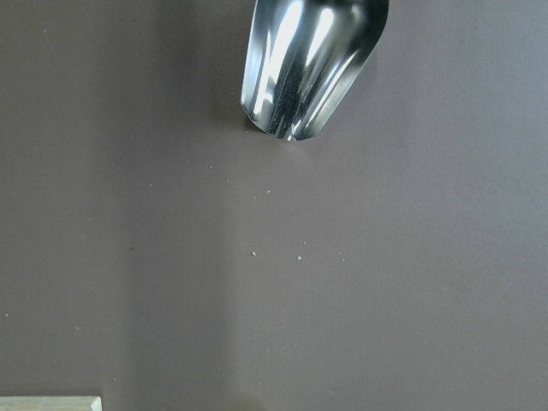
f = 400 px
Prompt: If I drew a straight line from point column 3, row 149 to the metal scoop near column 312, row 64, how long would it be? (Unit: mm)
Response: 274

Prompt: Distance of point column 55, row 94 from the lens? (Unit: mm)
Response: 338

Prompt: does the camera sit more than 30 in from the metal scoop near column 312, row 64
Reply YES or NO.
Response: NO.

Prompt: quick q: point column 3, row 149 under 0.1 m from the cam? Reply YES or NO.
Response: NO.

